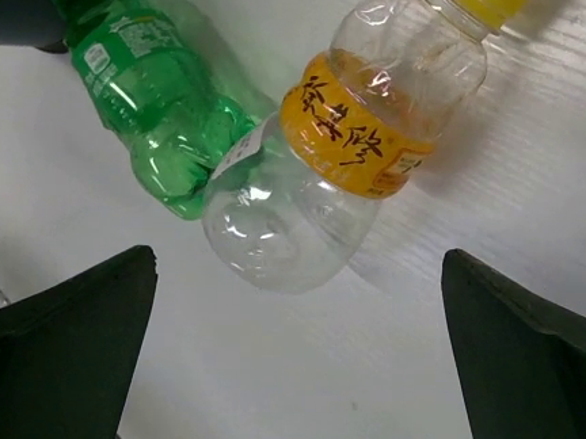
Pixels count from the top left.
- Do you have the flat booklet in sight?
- No
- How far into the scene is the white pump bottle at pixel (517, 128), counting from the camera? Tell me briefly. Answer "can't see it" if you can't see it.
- can't see it
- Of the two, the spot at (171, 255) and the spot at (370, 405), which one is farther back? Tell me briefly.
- The farther one is the spot at (171, 255).
